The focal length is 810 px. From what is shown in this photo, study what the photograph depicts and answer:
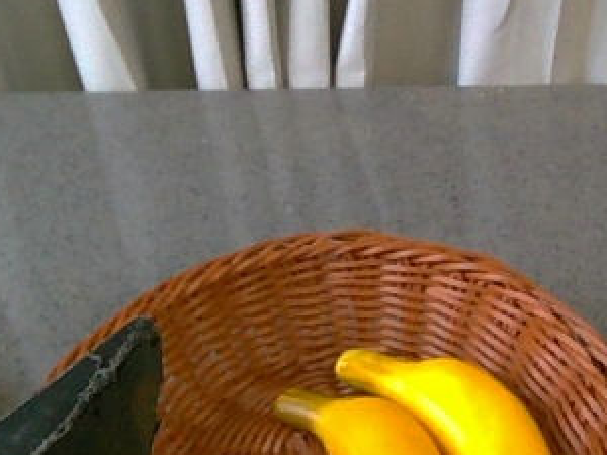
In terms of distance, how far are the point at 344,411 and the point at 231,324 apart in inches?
3.00

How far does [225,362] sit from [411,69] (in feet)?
1.15

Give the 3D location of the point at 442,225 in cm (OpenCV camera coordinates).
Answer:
(8.7, -0.1, 50.0)

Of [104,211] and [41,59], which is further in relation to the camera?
[41,59]

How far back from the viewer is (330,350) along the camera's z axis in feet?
1.31

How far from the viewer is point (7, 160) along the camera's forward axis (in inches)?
24.18

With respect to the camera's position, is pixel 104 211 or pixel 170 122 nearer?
pixel 104 211

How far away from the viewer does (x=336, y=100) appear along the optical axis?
641 millimetres

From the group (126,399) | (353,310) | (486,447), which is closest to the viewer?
(126,399)

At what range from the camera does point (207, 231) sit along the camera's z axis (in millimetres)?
522

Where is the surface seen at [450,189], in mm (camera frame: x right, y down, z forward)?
(97, -25, 528)

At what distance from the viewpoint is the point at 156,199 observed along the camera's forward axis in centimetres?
55.7

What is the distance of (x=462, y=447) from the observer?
1.018 ft

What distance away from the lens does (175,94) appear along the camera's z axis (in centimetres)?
67.6

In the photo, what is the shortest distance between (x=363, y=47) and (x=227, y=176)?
0.505 ft

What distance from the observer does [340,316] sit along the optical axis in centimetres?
39.4

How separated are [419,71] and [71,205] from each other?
28.7cm

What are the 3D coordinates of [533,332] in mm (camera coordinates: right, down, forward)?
(99, 46, 342)

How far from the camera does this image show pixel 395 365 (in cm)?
35.2

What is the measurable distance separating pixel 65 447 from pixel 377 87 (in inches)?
23.34

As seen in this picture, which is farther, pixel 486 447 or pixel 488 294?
pixel 488 294

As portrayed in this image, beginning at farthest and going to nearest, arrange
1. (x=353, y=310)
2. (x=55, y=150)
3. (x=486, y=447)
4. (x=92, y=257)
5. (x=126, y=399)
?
1. (x=55, y=150)
2. (x=92, y=257)
3. (x=353, y=310)
4. (x=486, y=447)
5. (x=126, y=399)
